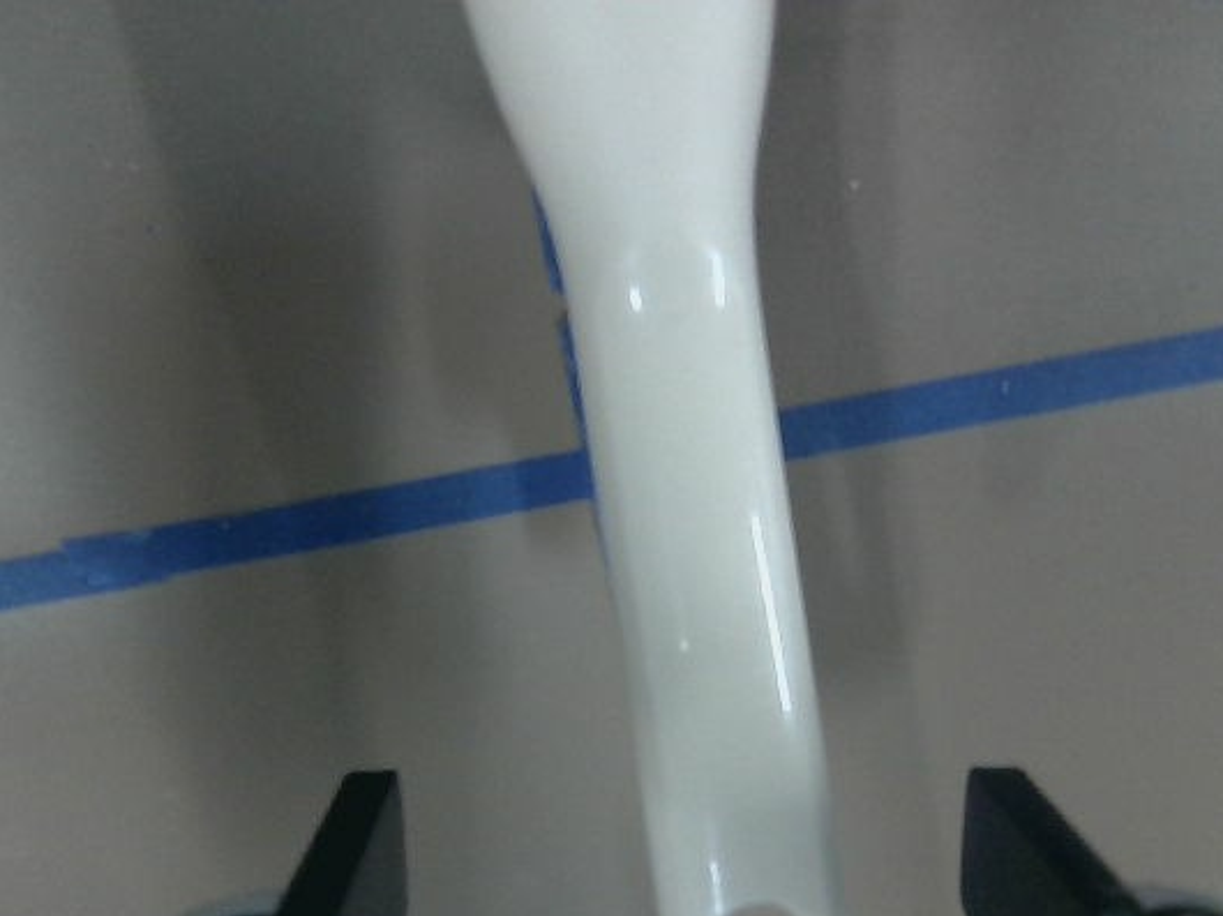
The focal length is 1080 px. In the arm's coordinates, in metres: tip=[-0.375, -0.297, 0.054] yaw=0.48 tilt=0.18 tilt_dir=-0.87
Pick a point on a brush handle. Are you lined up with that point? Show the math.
Brush handle: at (635, 98)
Where the gripper would land: (682, 812)
Error right in the image ≈ -0.006 m
Error up in the image ≈ 0.098 m
Image right, in the arm's axes = (cos(yaw), sin(yaw)) = (cos(0.48), sin(0.48)) = (0.887, 0.462)
Image up, in the arm's axes = (-sin(yaw), cos(yaw)) = (-0.462, 0.887)
Move = error right · image right + error up · image up = -0.006 · (0.887, 0.462) + 0.098 · (-0.462, 0.887) = (-0.051, 0.084) m
New position = tip + move = (-0.375, -0.297) + (-0.051, 0.084) = (-0.426, -0.213) m
Distance to move = √((-0.051)² + 0.084²) = 0.098 m
Lined up (within 0.02 m)? 0.098 ≥ 0.02, so no
